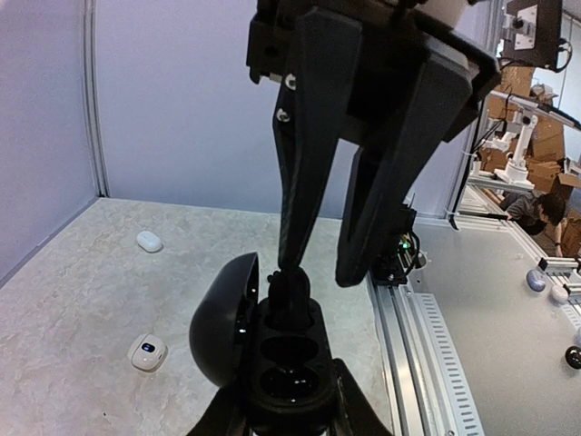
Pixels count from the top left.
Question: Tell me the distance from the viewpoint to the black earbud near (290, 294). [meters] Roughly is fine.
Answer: Estimated at 0.10 m.

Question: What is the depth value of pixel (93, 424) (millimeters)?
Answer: Depth: 261 mm.

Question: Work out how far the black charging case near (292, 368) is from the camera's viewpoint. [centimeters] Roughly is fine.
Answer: About 8 cm from the camera.

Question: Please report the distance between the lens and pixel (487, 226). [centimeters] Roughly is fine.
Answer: Pixel (487, 226) sits about 79 cm away.

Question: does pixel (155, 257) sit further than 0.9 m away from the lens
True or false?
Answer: False.

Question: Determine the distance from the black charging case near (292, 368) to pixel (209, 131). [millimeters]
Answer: Roughly 740 mm in a straight line.

